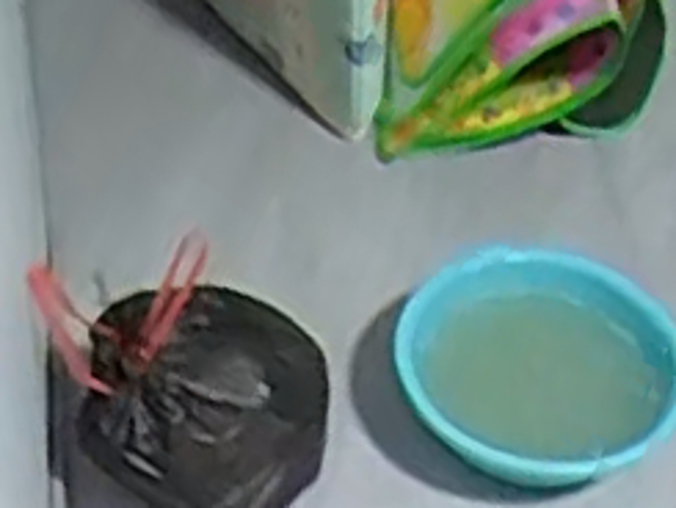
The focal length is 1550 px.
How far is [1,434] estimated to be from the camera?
1.775m

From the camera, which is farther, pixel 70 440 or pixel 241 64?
pixel 241 64

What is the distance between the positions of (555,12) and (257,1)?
0.531 meters

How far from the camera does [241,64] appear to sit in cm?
255.0

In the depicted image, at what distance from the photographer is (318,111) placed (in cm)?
249.3

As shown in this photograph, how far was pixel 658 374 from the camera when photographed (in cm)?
199.2

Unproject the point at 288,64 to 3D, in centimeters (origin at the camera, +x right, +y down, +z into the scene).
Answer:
(-8.0, -30.4, 250.9)

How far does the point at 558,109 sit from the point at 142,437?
3.355ft

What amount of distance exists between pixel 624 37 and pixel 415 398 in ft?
2.363

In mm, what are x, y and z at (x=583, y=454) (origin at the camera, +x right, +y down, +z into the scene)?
(305, 248, 1917)

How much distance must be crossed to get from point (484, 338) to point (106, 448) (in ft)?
1.703

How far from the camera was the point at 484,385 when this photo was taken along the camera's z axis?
6.368 feet

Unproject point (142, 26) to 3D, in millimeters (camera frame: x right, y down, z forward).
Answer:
(-306, -356, 2447)

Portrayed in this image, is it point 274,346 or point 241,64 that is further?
point 241,64

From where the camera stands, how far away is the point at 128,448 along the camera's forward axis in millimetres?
1706

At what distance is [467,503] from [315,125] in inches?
30.90

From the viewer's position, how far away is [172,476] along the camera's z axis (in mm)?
1722

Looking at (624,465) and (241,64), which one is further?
(241,64)

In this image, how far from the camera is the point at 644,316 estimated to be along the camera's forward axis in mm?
2037

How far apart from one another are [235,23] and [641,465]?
1.143 m

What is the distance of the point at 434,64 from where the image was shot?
2.387 metres

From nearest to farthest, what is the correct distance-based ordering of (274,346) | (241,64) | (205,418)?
(205,418) < (274,346) < (241,64)

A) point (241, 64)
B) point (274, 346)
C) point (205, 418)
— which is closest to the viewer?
point (205, 418)
